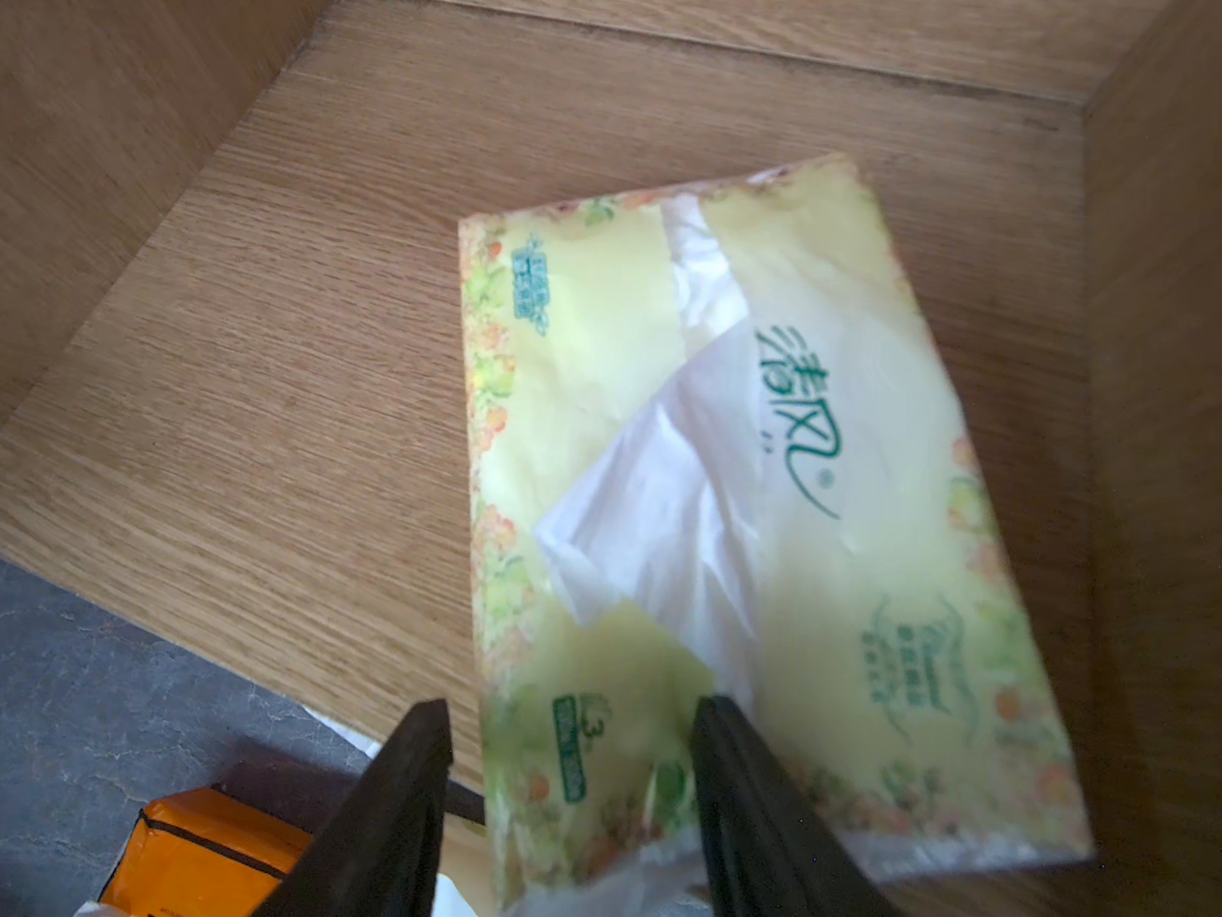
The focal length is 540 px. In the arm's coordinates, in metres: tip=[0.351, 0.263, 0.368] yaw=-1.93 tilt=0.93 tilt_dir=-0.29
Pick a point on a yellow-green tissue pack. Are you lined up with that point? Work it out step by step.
Yellow-green tissue pack: at (761, 472)
Going straight down, the gripper lands at: (566, 734)
Offset right in the picture: about 0.039 m
Offset up in the picture: about 0.042 m
Picture right, in the arm's axes = (cos(yaw), sin(yaw)) = (cos(-1.93), sin(-1.93)) = (-0.352, -0.936)
Picture up, in the arm's axes = (-sin(yaw), cos(yaw)) = (0.936, -0.352)
Move = offset right * picture right + offset up * picture up = 0.039 * (-0.352, -0.936) + 0.042 * (0.936, -0.352) = (0.026, -0.051) m
New position = tip + move = (0.351, 0.263) + (0.026, -0.051) = (0.377, 0.212) m
Distance to move = sqrt(0.026^2 + (-0.051)^2) = 0.057 m
Lined up (within 0.02 m)? 0.057 >= 0.02, so no
